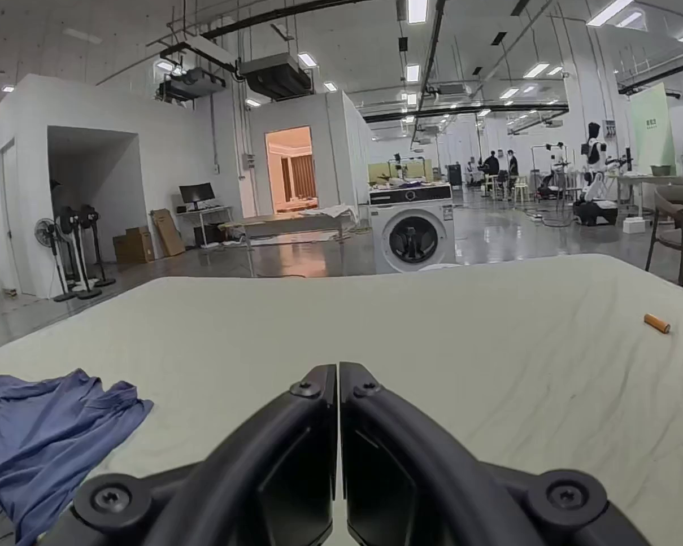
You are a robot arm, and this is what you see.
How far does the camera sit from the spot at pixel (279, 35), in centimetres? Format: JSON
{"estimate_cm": 685.8}
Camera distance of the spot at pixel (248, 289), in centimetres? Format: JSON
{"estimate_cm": 118.1}
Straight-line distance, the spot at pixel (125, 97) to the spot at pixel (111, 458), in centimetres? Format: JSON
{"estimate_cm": 615.9}
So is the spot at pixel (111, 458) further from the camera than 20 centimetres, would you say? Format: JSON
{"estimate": true}
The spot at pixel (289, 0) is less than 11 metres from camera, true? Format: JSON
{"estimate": true}
